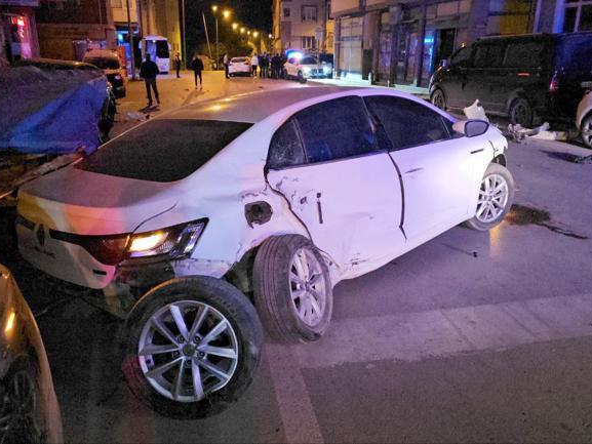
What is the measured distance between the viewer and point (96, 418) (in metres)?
2.89

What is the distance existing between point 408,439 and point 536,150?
30.8ft

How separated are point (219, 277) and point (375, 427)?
1.19 metres

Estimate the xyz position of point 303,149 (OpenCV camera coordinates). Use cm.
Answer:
(5, -50, 371)

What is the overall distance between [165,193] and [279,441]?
148 centimetres

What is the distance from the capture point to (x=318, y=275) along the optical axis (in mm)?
3562

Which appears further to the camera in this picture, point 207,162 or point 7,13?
point 7,13

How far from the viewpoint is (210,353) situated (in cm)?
290

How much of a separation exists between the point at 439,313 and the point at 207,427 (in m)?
2.00

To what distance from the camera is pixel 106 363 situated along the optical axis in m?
3.41

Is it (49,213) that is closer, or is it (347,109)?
(49,213)

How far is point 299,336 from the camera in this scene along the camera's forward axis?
326 centimetres

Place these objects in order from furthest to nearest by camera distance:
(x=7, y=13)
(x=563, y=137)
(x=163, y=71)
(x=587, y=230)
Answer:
(x=163, y=71), (x=7, y=13), (x=563, y=137), (x=587, y=230)

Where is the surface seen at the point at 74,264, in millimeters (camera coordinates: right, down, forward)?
(-1277, 242, 3085)

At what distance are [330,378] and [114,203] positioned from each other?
1628mm

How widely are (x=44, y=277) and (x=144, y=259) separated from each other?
2.98 ft

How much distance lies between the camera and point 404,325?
3888mm

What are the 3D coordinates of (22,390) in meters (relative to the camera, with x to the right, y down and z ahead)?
(-1.00, 0.61, 1.95)

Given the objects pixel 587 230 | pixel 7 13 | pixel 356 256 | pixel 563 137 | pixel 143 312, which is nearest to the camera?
pixel 143 312

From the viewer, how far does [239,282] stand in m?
3.33

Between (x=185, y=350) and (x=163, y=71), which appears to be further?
(x=163, y=71)

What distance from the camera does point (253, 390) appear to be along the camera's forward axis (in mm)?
3164

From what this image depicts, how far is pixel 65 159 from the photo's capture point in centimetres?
524
